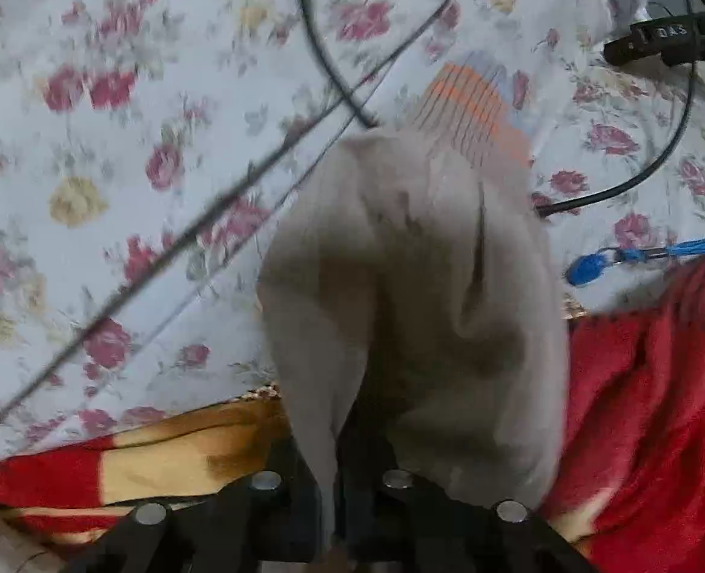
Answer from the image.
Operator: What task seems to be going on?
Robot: Handling a piece of fabric.
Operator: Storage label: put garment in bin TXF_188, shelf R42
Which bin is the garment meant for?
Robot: The garment is meant for bin TXF_188.
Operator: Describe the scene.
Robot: A beige piece of fabric is at the gripper, above a white sheet printed with flowers. Dark cables cross the sheet, and a blue cord with a clip lies on the right. Red and yellow fabric is bunched up near the bottom.
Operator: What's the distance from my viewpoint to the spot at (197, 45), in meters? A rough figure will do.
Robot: About 0.12 m.
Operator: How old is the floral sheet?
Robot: Can't tell from the photo.
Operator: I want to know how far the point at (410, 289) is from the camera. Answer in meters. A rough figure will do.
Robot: About 0.10 m.
